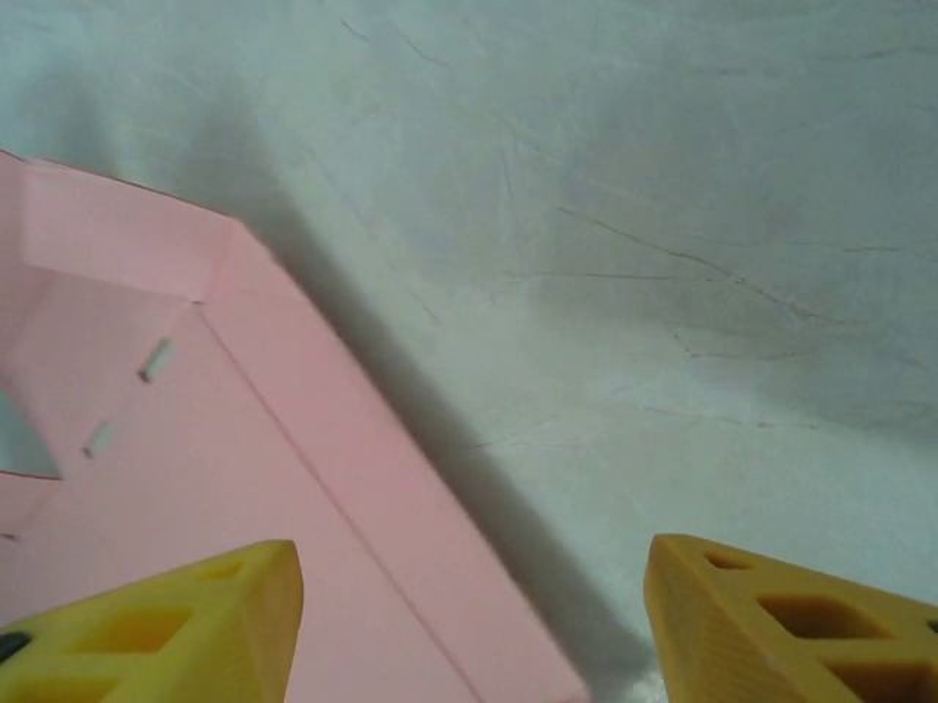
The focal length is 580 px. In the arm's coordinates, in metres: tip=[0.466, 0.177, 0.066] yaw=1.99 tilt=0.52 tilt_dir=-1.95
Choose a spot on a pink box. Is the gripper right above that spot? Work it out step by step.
Pink box: at (202, 416)
Where the gripper would land: (546, 479)
Offset right in the image ≈ -0.112 m
Offset up in the image ≈ 0.007 m
Image right, in the arm's axes = (cos(yaw), sin(yaw)) = (cos(1.99), sin(1.99)) = (-0.407, 0.913)
Image up, in the arm's axes = (-sin(yaw), cos(yaw)) = (-0.913, -0.407)
Move = offset right · image right + offset up · image up = -0.112 · (-0.407, 0.913) + 0.007 · (-0.913, -0.407) = (0.039, -0.105) m
New position = tip + move = (0.466, 0.177) + (0.039, -0.105) = (0.505, 0.072) m
Length of the move = √(0.039² + (-0.105)²) = 0.112 m
Lined up (within 0.02 m)? 0.112 ≥ 0.02, so no
